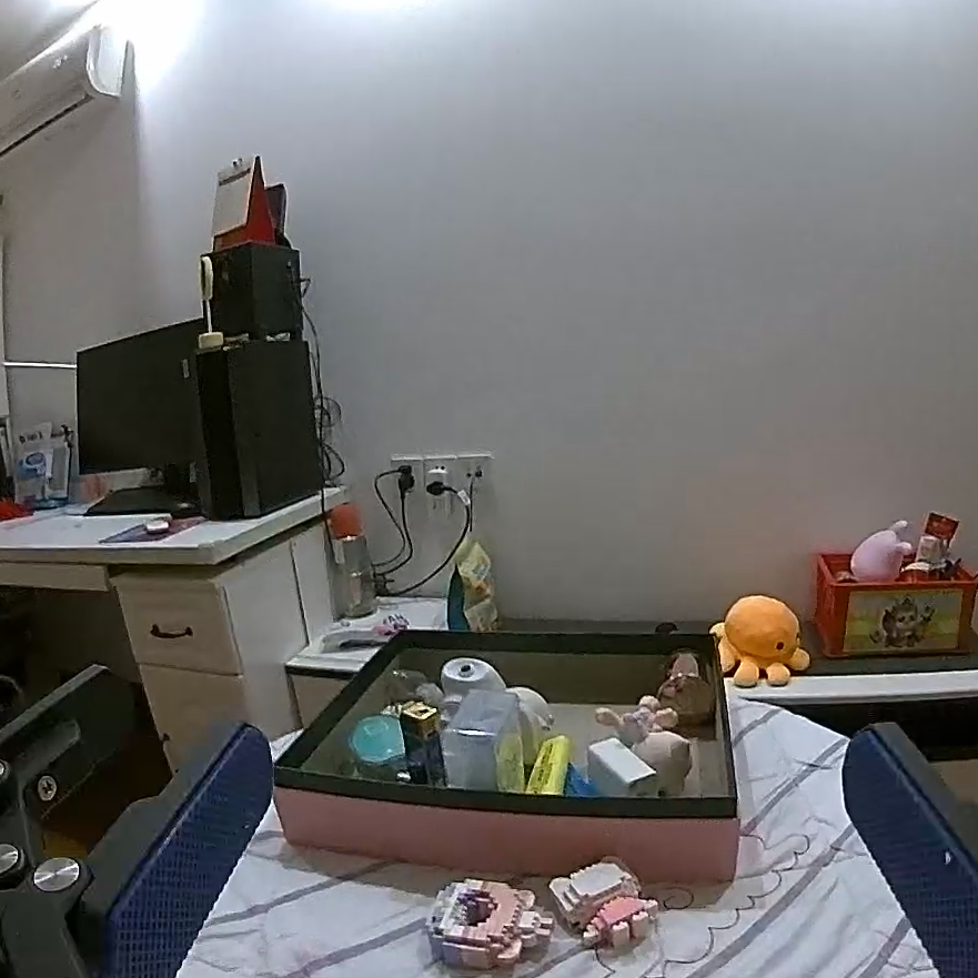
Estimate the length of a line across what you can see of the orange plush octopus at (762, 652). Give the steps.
Real span ≈ 17.8 cm
Edge pixels: (746, 595), (772, 686)
Span in the image = √((772 - 746)² + (686 - 595)²) = 95 px
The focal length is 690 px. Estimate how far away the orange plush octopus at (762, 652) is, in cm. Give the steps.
Distance from the camera = focal length · real span / span in the image = 690 · 17.8 / 95 = 129.3 cm
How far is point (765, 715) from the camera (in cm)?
51.7
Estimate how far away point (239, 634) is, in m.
1.193
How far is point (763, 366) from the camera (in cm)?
138.5
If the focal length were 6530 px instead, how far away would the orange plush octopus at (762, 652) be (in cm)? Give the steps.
Distance from the camera = focal length · real span / span in the image = 6530 · 17.8 / 95 = 1223.5 cm
